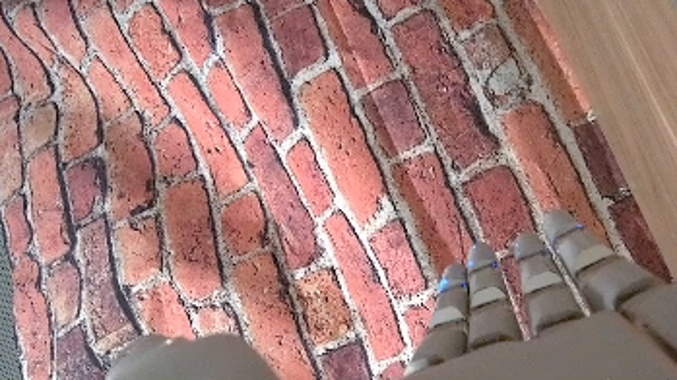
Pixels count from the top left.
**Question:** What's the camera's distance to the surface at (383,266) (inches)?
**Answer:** 19.6 inches from the camera.

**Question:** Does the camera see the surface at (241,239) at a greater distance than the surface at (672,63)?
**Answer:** yep

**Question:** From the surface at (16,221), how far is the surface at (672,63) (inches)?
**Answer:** It's about 33.7 inches.

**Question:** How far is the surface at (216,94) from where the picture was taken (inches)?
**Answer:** 25.4 inches or so.

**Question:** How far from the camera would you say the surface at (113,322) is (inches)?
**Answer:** Roughly 24.0 inches from the viewpoint.

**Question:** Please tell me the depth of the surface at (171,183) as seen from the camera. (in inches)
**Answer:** It's about 26.8 inches away.

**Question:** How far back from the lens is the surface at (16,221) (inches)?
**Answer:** Around 29.5 inches.

